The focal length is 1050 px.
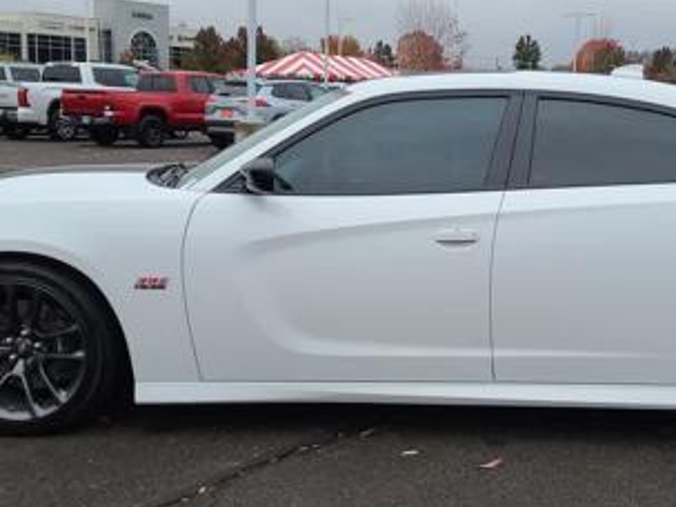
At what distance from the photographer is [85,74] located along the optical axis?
26.3 metres

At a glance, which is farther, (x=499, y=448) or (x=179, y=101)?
(x=179, y=101)

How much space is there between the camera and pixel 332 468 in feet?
13.8

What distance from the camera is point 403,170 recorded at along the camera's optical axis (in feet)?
14.5

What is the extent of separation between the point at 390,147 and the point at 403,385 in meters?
1.00

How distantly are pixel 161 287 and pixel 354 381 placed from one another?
2.90 ft

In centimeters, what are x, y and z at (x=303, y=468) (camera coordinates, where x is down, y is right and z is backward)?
(86, -14, -420)

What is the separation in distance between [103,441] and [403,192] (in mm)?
1648

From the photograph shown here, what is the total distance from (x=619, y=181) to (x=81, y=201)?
7.38 feet

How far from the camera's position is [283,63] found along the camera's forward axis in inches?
1882

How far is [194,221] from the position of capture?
14.5 feet

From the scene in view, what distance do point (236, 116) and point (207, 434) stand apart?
18.7 m

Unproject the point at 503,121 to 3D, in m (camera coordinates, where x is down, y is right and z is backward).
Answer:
(-0.56, 0.70, -4.44)

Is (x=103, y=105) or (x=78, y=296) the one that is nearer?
(x=78, y=296)

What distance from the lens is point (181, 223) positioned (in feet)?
14.5

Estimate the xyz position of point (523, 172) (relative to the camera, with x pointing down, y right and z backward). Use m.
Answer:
(-0.34, 0.77, -4.34)

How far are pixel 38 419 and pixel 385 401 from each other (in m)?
1.47

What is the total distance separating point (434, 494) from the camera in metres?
3.90

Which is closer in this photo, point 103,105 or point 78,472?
point 78,472

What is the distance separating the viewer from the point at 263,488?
158 inches

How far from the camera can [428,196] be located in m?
4.33
